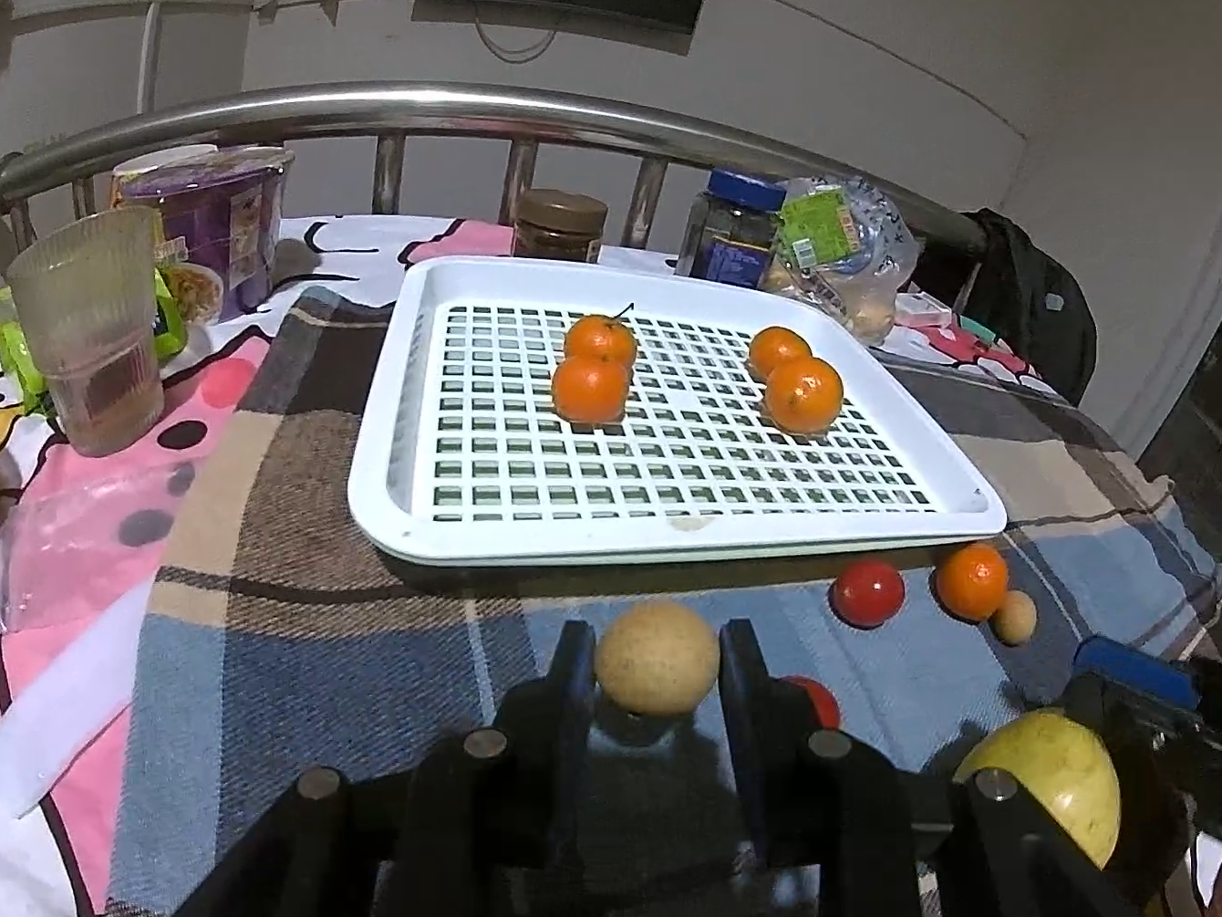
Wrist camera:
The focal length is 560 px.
the small round tan fruit broader than 62 mm
Write 1 for yes and 0 for no. 0
So how far is the white slotted plastic tray located at (x=664, y=536) from the small round tan fruit located at (x=657, y=656), in millimetres? 83 mm
